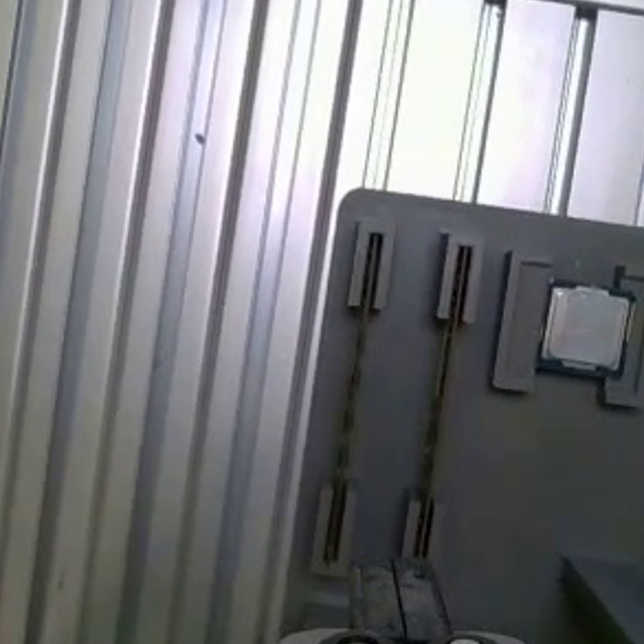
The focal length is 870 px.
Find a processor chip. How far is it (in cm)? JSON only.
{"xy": [587, 317], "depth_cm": 35.5}
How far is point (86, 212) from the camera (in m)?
0.38
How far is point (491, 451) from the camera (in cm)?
36.9
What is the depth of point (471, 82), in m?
0.37
